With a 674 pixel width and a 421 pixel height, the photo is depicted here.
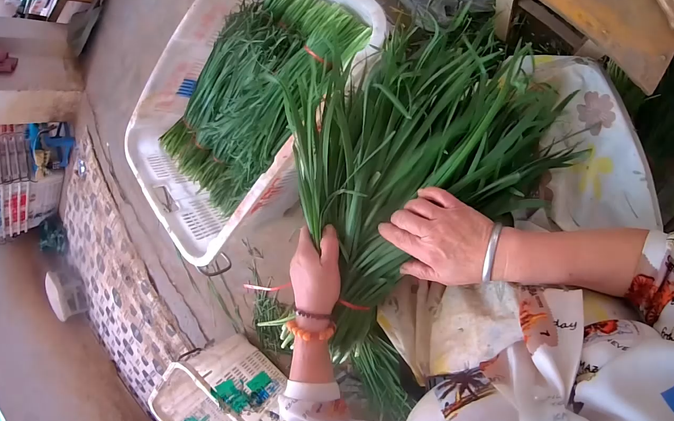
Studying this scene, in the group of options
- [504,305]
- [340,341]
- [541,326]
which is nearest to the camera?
[541,326]

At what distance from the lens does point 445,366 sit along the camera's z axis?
1.006ft

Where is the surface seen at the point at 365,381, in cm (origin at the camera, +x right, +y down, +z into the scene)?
(8.3, 55.8, 95.1)

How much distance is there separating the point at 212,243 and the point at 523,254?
610 mm

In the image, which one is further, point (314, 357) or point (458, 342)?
point (314, 357)

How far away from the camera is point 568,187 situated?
0.319m

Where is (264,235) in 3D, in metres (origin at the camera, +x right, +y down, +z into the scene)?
(-0.249, 0.084, 1.097)

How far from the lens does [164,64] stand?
0.683 m

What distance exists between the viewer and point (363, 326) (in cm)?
40.7

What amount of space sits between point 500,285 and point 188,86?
2.933 ft

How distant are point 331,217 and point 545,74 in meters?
0.359

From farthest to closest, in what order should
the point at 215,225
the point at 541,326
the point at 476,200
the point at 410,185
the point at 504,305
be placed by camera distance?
the point at 215,225, the point at 410,185, the point at 476,200, the point at 504,305, the point at 541,326

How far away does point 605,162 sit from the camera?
0.292 meters

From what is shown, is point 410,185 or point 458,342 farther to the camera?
point 410,185

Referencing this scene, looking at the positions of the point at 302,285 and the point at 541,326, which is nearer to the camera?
the point at 541,326

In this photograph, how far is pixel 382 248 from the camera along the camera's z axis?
347 mm

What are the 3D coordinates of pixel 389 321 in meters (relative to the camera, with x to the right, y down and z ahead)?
(0.071, 0.154, 0.430)

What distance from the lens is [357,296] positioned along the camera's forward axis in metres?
0.373

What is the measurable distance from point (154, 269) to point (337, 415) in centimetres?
140.0

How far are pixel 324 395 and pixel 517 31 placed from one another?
2.838 ft

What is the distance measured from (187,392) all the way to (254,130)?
1183 mm

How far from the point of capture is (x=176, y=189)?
828 millimetres

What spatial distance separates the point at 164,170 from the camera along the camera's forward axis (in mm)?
850
